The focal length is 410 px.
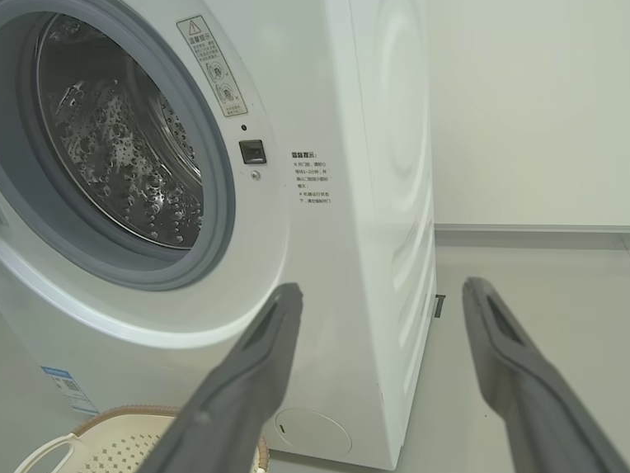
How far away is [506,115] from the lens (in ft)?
2.82

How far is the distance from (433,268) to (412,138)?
0.37 metres

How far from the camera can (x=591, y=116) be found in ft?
2.62

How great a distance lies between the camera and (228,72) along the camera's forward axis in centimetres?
35.9

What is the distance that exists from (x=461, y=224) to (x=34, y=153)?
0.86 m

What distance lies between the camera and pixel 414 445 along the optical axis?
0.60 meters

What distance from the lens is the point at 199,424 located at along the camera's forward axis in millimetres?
73

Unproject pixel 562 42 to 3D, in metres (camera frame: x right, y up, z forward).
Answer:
(0.497, 0.393, 0.757)

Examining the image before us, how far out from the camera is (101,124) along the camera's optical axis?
2.152 ft

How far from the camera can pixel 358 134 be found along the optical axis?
35.1cm

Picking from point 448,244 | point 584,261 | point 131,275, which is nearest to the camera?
point 131,275

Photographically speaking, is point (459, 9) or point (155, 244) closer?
point (155, 244)

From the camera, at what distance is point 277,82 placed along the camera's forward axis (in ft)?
1.07

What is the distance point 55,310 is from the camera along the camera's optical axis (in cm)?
61.9

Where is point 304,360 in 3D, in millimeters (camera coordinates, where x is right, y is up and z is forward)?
(-10, -143, 481)

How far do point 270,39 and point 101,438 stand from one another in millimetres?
570

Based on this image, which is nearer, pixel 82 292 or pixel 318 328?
pixel 318 328

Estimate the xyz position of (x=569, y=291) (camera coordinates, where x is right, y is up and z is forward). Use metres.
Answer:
(0.560, -0.124, 0.828)

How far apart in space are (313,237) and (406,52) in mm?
279

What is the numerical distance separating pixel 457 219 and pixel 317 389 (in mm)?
667

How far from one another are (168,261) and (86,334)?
0.19m

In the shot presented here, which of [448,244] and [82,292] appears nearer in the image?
[82,292]

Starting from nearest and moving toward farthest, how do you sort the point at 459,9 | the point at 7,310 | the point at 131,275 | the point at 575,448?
the point at 575,448 < the point at 131,275 < the point at 7,310 < the point at 459,9
